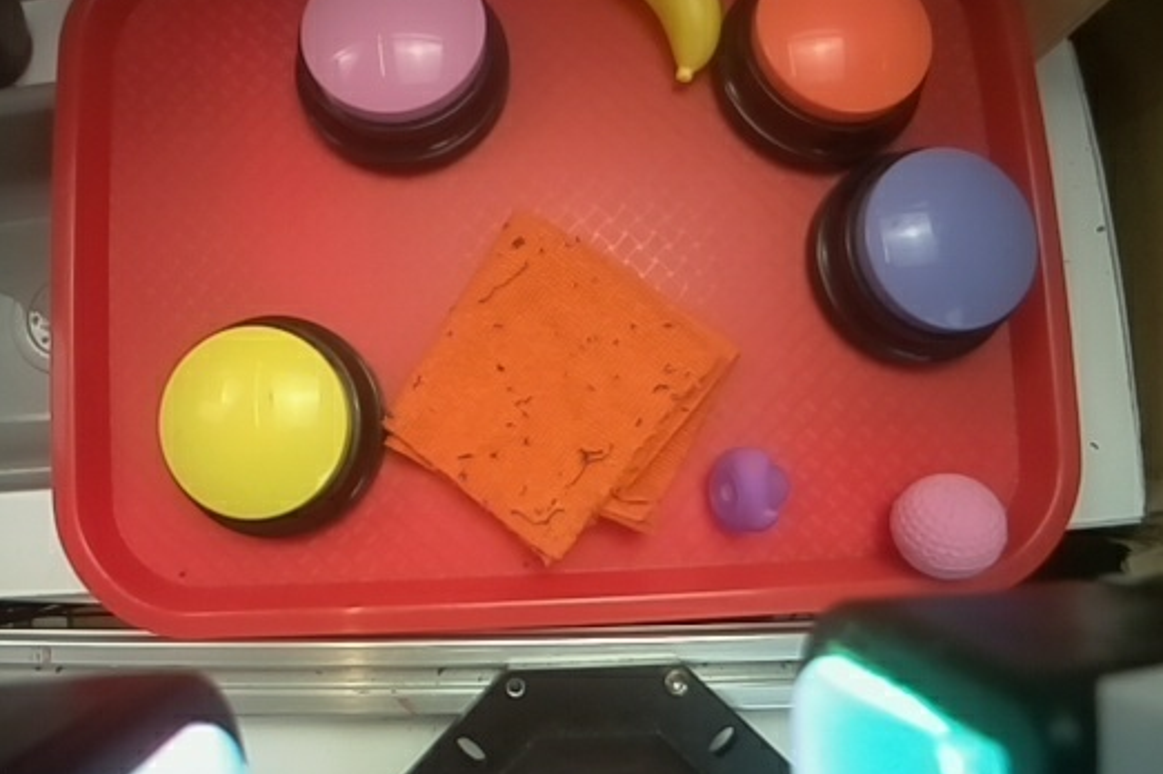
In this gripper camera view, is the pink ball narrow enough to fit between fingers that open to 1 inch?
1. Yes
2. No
2
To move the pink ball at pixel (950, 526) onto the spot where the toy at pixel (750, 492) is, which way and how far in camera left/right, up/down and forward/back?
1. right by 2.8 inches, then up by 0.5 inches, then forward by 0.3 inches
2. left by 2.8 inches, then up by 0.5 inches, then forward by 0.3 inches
2
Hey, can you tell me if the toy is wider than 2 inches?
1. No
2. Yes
1
